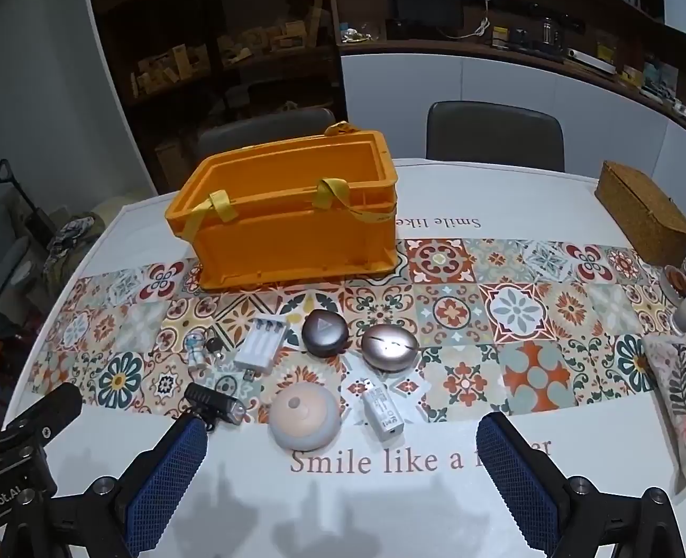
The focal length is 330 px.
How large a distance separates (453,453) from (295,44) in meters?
1.268

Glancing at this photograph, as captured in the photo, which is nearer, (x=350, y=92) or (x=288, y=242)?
(x=288, y=242)

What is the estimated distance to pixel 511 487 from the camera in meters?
0.075

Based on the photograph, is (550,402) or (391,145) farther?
(391,145)

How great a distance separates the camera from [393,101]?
97.1cm

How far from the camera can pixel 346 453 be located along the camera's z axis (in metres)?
0.288

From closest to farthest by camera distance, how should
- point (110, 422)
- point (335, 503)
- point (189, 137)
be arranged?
point (335, 503), point (110, 422), point (189, 137)

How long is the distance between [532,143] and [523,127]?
4.6 cm

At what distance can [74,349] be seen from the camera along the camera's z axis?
424 mm

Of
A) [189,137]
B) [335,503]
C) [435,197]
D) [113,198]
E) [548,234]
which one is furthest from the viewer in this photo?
[113,198]

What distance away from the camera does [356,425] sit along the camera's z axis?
30.9 centimetres

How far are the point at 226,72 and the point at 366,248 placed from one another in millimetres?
993

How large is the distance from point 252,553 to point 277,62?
1.710 meters

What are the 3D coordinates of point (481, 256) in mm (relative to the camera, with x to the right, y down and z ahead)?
(211, -39, 468)

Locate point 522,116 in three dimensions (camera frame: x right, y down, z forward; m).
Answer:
(0.434, -0.416, 0.647)

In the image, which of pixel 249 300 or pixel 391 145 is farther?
pixel 391 145

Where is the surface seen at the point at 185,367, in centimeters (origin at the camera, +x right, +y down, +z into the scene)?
(-20.5, 11.0, 37.9)

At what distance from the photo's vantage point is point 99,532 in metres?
0.041

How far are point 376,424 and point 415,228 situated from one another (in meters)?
0.340

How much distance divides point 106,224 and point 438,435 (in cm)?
167.3

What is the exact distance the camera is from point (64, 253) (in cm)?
108.0

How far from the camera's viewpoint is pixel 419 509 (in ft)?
0.788

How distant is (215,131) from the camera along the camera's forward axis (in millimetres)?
750
